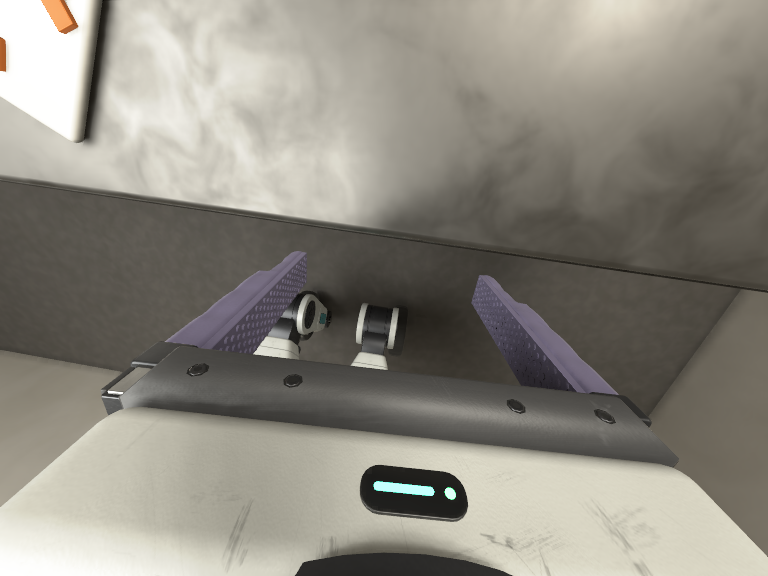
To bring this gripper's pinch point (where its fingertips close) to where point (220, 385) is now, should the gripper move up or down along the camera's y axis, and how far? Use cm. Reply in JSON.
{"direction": "down", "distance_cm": 3.1}

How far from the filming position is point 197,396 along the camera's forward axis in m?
0.06

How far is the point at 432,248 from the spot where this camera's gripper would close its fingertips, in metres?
0.91

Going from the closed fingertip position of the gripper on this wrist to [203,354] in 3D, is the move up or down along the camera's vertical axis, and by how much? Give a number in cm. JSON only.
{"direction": "down", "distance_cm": 2.6}

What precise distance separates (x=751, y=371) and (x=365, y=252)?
1.44 metres

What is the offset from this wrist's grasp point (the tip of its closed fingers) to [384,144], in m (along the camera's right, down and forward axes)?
(-0.005, -0.119, 0.033)

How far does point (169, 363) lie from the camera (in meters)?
0.07

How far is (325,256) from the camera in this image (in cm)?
114.9

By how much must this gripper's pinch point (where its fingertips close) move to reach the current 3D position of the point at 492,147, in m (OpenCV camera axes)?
(0.087, -0.113, 0.025)

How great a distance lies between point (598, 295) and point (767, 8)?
3.619ft

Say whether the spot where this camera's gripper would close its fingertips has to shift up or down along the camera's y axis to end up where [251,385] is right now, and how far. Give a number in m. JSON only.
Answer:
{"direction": "down", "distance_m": 0.031}

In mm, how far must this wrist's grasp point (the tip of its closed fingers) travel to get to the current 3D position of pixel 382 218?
85

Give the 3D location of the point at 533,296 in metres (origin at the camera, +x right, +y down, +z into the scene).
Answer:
(0.611, 0.035, 1.118)

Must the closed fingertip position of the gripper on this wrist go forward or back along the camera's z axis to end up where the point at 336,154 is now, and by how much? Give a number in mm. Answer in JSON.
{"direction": "forward", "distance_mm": 41}

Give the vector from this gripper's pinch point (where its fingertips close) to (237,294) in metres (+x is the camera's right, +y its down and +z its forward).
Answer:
(-0.075, 0.010, -0.079)

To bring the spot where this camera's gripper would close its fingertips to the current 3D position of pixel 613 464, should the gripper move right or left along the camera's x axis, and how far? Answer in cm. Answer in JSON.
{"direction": "right", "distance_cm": 4.4}

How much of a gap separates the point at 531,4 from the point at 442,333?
1129 millimetres

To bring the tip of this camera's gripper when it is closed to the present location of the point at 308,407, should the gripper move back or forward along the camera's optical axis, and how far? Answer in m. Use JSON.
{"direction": "back", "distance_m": 0.145}

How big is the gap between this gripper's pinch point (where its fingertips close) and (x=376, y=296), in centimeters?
99.2

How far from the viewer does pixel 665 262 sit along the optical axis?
0.26m
